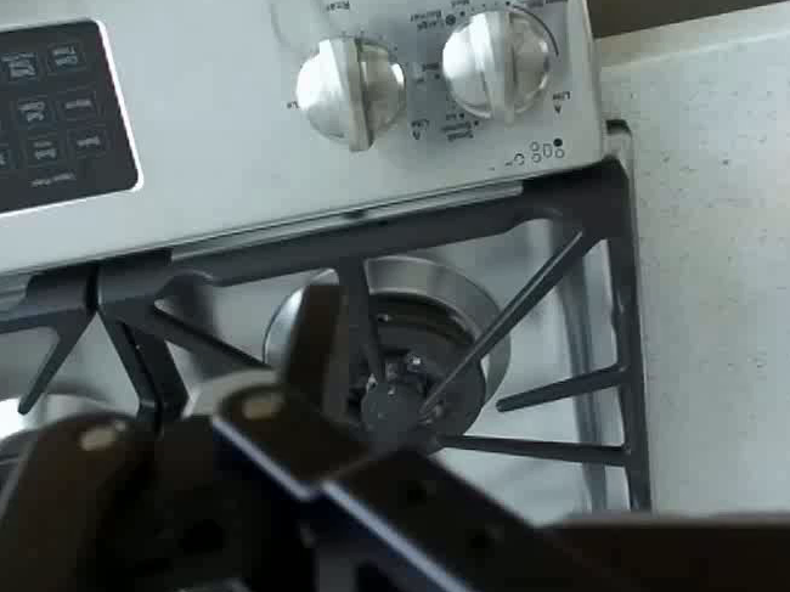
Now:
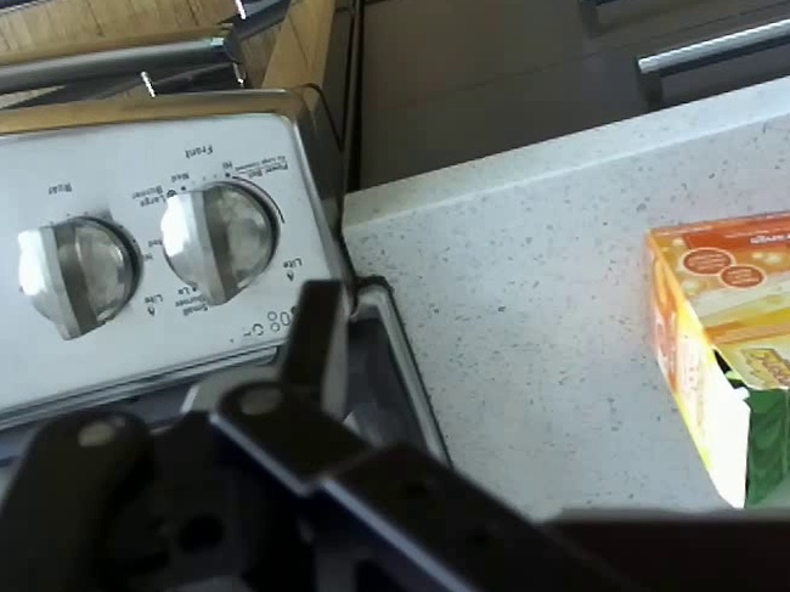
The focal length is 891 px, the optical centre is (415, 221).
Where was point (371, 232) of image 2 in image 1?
[625, 75]
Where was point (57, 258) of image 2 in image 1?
[356, 69]
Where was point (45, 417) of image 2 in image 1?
[289, 238]
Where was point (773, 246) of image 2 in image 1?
out of view
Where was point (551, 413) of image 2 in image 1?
[744, 271]
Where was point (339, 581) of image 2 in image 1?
on the gripper
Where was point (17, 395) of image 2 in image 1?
[269, 213]
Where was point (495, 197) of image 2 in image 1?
[747, 48]
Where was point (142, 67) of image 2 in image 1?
out of view
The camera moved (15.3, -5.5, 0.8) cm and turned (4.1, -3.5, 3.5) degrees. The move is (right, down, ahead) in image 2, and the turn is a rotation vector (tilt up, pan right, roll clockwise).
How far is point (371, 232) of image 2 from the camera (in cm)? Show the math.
In image 1: (625, 75)
Lens distortion: small
Without the rotation = (625, 75) rotated by (-4.1, 3.5, -3.5) degrees = (674, 124)
Disparity in x = 674 - 371 = 303 px
Pixels from centre = 674 - 415 = 259 px
Depth = (focal length × move right - pixels from centre × move ahead) / disparity = (891 × 15.3 - 259 × 0.8) / 303 = (13632.3 - 207.2) / 303 = 13425.1 / 303 = 44.3 cm
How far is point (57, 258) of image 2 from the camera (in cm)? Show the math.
In image 1: (356, 69)
Lens distortion: small
Without the rotation = (356, 69) rotated by (-4.1, 3.5, -3.5) degrees = (404, 136)
Disparity in x = 404 - 57 = 347 px
Pixels from centre = 404 - 415 = -11 px
Depth = (focal length × move right - pixels from centre × move ahead) / disparity = (891 × 15.3 - (-11) × 0.8) / 347 = (13632.3 - (-8.8)) / 347 = 13641.1 / 347 = 39.3 cm
